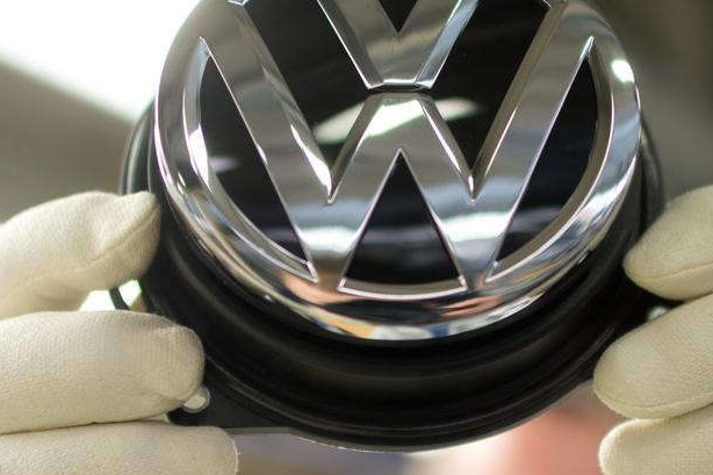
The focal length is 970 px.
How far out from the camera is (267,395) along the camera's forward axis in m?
0.52

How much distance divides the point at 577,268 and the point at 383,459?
8.03 feet

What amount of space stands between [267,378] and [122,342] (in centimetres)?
8

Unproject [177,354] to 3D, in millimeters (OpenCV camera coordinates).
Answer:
(-96, 63, 519)

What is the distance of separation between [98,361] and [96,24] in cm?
65

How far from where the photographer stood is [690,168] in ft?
6.03

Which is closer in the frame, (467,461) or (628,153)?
(628,153)

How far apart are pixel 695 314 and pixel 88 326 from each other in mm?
346

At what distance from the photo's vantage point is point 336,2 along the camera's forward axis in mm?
521

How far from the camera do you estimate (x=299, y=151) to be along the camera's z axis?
48 cm

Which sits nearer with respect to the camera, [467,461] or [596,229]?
[596,229]

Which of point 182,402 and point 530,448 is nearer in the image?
point 182,402

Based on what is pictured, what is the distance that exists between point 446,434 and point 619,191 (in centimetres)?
16

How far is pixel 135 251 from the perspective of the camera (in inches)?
21.5

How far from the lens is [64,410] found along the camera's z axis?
56 centimetres

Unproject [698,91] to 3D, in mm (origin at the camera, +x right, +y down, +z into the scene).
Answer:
(688, -291, 1963)

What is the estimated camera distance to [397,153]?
0.48 m

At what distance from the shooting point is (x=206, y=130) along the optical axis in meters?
0.49

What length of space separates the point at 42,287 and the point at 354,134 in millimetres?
250

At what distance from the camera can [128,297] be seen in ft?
1.95

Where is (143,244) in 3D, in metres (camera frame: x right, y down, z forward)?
(-0.12, 0.00, 0.55)
